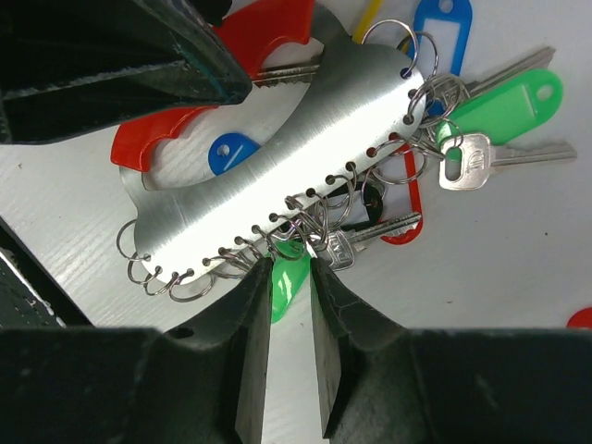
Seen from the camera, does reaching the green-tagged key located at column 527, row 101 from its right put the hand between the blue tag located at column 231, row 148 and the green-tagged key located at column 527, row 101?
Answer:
no
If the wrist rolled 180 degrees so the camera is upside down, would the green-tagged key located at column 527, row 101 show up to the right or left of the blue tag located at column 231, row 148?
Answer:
left
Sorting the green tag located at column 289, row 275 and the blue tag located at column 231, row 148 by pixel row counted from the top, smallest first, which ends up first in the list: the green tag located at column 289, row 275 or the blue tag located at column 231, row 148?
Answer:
the blue tag
